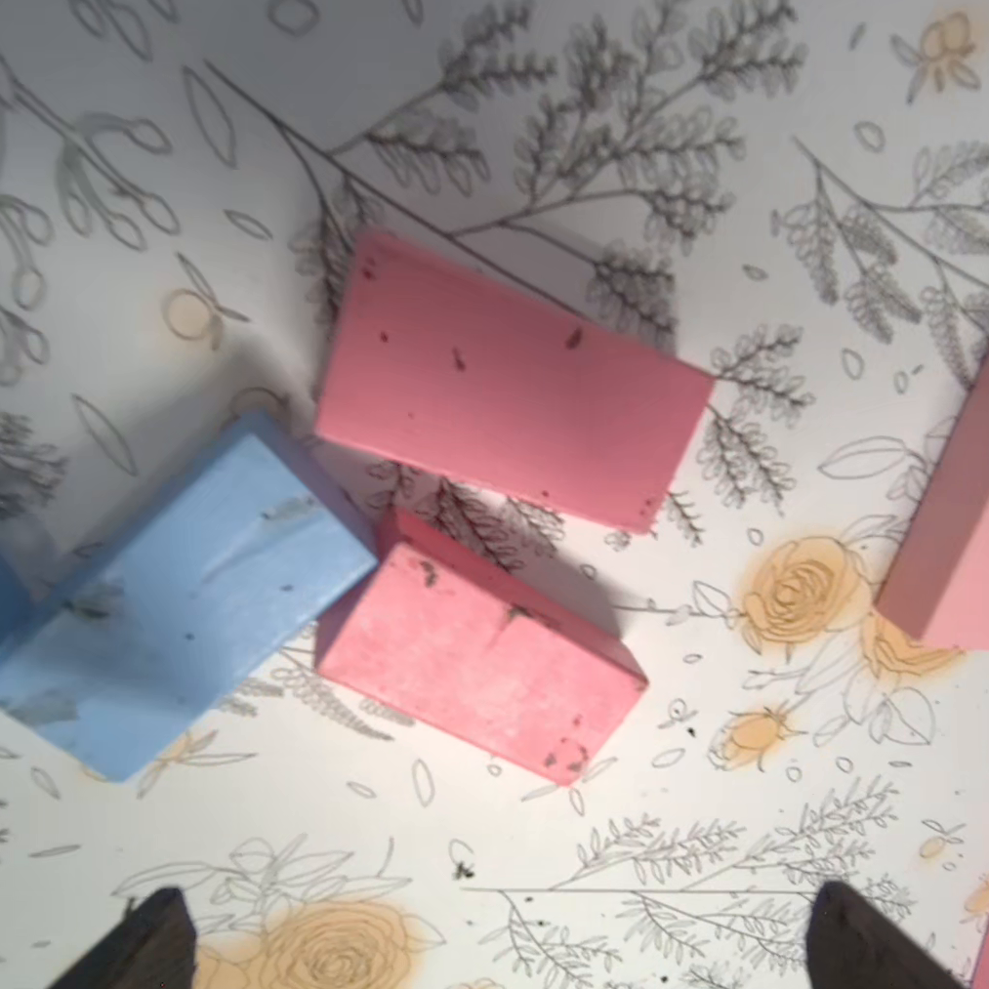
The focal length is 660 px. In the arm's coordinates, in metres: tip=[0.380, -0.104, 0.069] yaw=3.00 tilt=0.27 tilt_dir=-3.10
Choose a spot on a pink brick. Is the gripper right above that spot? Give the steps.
Pink brick: pixel (446, 639)
Spot straight below the gripper: (442, 740)
Error right in the image ≈ 0.001 m
Error up in the image ≈ 0.020 m
Image right, in the arm's axes = (cos(yaw), sin(yaw)) = (cos(3.00), sin(3.00)) = (-0.990, 0.141)
Image up, in the arm's axes = (-sin(yaw), cos(yaw)) = (-0.141, -0.990)
Move = error right × image right + error up × image up = 0.001 × (-0.990, 0.141) + 0.020 × (-0.141, -0.990) = (-0.004, -0.020) m
Goal = tip + move = (0.380, -0.104) + (-0.004, -0.020) = (0.376, -0.124) m
Length of the move = √((-0.004)² + (-0.020)²) = 0.02040 m
Lined up (within 0.02 m)? 0.02040 ≥ 0.02, so no
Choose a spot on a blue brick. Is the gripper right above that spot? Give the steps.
Blue brick: pixel (244, 551)
Spot straight below the gripper: (442, 740)
Error right in the image ≈ -0.030 m
Error up in the image ≈ 0.041 m
Image right, in the arm's axes = (cos(yaw), sin(yaw)) = (cos(3.00), sin(3.00)) = (-0.990, 0.141)
Image up, in the arm's axes = (-sin(yaw), cos(yaw)) = (-0.141, -0.990)
Move = error right × image right + error up × image up = -0.030 × (-0.990, 0.141) + 0.041 × (-0.141, -0.990) = (0.024, -0.045) m
Goal = tip + move = (0.380, -0.104) + (0.024, -0.045) = (0.404, -0.149) m
Length of the move = √(0.024² + (-0.045)²) = 0.051 m
Lined up (within 0.02 m)? 0.051 ≥ 0.02, so no
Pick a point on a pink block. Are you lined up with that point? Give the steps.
Pink block: pixel (478, 388)
Spot straight below the gripper: (442, 740)
Error right in the image ≈ 0.007 m
Error up in the image ≈ 0.064 m
Image right, in the arm's axes = (cos(yaw), sin(yaw)) = (cos(3.00), sin(3.00)) = (-0.990, 0.141)
Image up, in the arm's axes = (-sin(yaw), cos(yaw)) = (-0.141, -0.990)
Move = error right × image right + error up × image up = 0.007 × (-0.990, 0.141) + 0.064 × (-0.141, -0.990) = (-0.016, -0.062) m
Goal = tip + move = (0.380, -0.104) + (-0.016, -0.062) = (0.364, -0.166) m
Length of the move = √((-0.016)² + (-0.062)²) = 0.064 m
Lined up (within 0.02 m)? 0.064 ≥ 0.02, so no
